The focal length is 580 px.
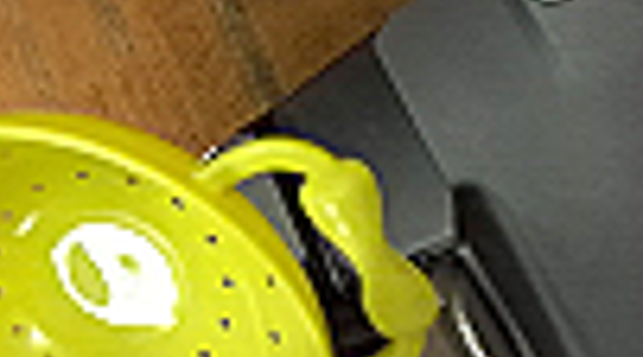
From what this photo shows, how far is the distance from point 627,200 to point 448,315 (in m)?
0.167

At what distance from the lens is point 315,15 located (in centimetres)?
92.9

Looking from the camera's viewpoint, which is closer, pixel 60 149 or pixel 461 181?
pixel 60 149

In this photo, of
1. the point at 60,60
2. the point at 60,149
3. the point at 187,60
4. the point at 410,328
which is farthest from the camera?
the point at 60,60

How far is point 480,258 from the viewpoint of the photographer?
1.742 ft

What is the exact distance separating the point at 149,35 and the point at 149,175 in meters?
1.063

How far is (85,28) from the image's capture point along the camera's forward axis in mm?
1209

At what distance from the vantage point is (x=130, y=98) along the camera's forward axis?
118.5 centimetres

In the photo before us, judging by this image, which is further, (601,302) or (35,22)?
(35,22)

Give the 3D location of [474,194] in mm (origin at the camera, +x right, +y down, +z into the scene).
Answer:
(137, 14, 554)

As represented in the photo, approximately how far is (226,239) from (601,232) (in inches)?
17.18

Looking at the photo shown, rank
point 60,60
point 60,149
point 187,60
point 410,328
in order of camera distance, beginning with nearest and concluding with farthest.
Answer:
point 60,149
point 410,328
point 187,60
point 60,60

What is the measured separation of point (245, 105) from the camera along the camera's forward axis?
1.034 meters

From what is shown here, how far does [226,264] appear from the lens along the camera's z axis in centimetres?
15.6

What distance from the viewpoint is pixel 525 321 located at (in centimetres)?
52.1

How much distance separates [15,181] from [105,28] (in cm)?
115.0

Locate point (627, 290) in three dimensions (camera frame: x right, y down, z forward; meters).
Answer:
(0.239, 0.088, 0.502)

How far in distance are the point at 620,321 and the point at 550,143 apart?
0.152m

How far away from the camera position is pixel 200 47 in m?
1.059

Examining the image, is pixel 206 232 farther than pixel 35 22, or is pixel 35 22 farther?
pixel 35 22

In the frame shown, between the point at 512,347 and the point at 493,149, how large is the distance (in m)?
0.170

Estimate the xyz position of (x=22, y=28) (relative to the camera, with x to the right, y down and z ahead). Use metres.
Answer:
(-0.742, -0.374, 1.335)

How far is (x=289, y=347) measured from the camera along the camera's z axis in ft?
0.524
